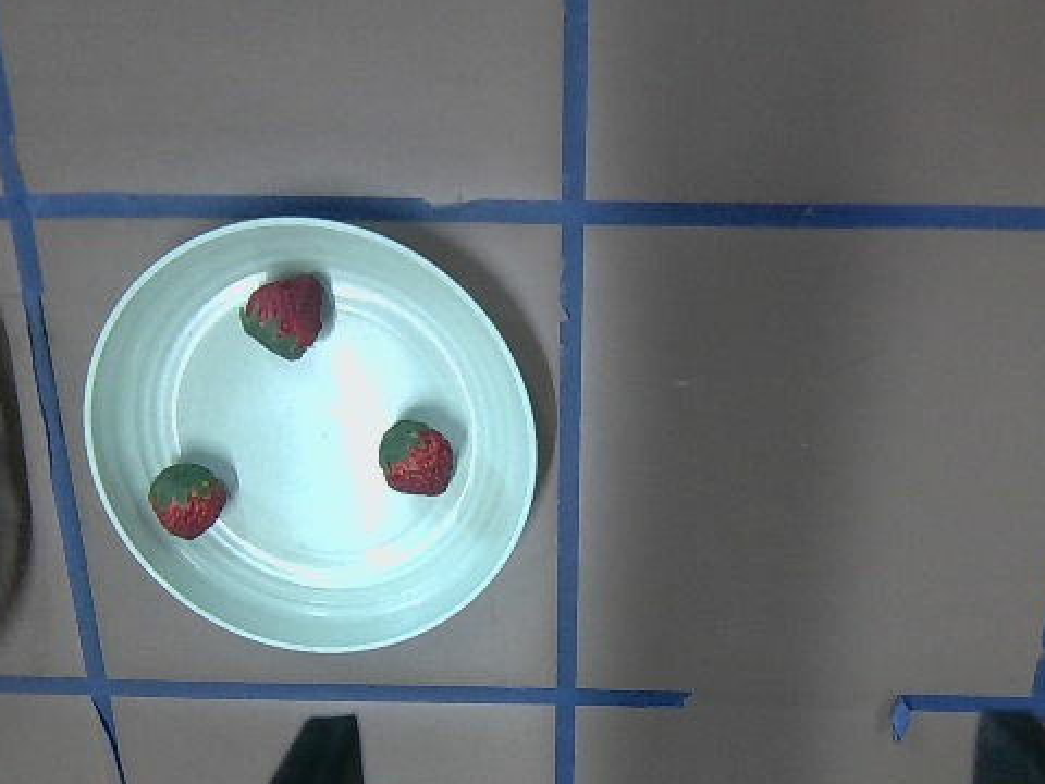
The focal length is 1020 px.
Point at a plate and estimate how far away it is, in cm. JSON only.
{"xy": [321, 560], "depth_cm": 47.8}
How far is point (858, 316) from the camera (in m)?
0.442
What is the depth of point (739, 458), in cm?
46.5
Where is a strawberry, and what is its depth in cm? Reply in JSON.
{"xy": [416, 454], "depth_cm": 43.2}
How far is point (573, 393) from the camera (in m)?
0.456
